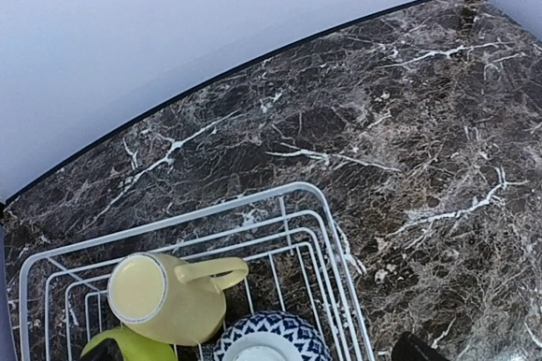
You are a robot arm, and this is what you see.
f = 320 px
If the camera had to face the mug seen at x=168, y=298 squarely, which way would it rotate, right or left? left
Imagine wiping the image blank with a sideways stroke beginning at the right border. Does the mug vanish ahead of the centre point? no
